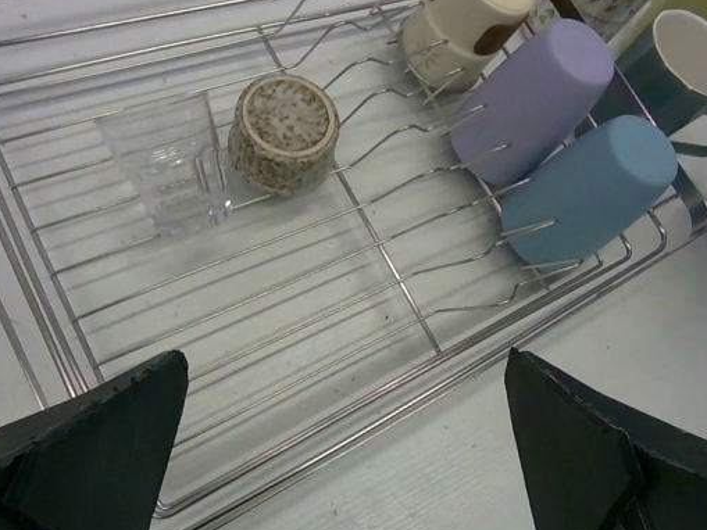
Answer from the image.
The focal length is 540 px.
Q1. Distance of the speckled cup at 284,133 from the lens in cm?
A1. Maybe 33.5 cm.

Q2. Determine the axial distance between the fingertips and the lavender cup at 543,92. [cm]
A2. Roughly 24.6 cm ahead of the tips.

Q3. Are the gripper and the speckled cup at 284,133 aligned to within 4.8 cm? Return a boolean.
A3. false

